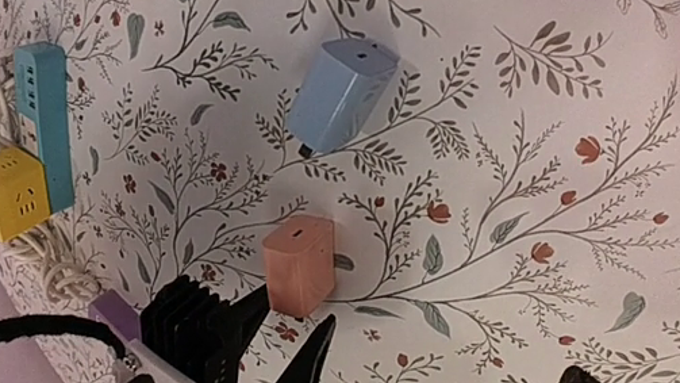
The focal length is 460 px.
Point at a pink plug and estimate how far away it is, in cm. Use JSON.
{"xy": [300, 246], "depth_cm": 23.4}
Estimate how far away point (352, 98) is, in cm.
18.7
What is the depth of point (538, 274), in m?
0.217
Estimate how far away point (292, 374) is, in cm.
21.5
